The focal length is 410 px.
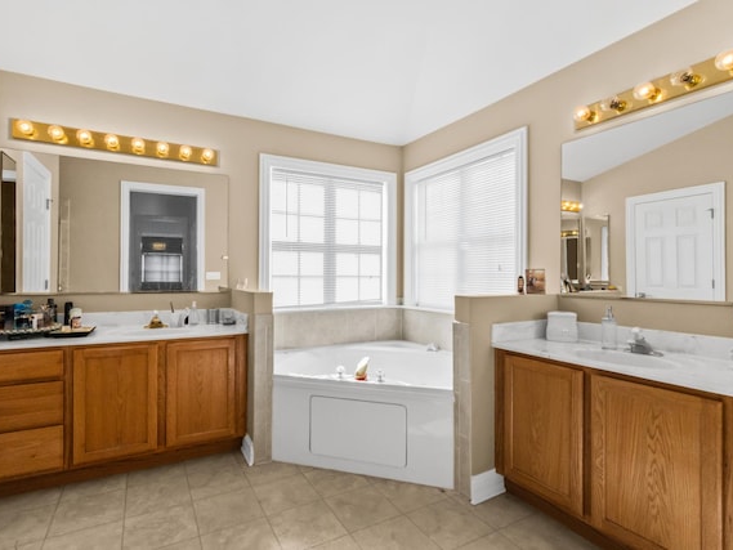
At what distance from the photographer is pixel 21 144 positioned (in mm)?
2669

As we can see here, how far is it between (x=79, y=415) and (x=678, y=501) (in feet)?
9.63

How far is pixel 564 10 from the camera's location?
2430mm

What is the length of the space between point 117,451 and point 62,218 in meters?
1.59

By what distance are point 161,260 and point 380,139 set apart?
89.4 inches

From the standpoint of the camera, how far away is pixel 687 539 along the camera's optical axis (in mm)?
1567

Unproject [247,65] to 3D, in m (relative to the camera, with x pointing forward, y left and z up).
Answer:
(2.98, 0.88, 1.55)

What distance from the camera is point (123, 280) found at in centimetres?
291

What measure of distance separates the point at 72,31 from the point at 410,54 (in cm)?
229

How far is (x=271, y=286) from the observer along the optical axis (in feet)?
11.6

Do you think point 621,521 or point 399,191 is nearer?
point 621,521

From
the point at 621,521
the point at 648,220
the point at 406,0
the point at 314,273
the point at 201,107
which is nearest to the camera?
the point at 621,521

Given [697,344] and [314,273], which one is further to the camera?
[314,273]

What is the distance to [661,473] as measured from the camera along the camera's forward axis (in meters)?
1.64

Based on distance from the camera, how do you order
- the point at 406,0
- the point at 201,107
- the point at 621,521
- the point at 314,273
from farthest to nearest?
the point at 314,273 > the point at 201,107 > the point at 406,0 > the point at 621,521

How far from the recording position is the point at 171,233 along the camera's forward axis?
3067mm

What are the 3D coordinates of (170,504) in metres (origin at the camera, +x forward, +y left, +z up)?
(2.19, 1.07, -1.25)

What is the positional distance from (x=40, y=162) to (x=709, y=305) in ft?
13.2

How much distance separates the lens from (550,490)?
6.81 ft

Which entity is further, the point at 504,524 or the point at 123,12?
the point at 123,12

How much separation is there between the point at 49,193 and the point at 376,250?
8.73 ft

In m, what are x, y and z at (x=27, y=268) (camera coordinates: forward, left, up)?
(2.59, 2.21, 0.04)

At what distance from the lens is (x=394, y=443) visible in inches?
97.6
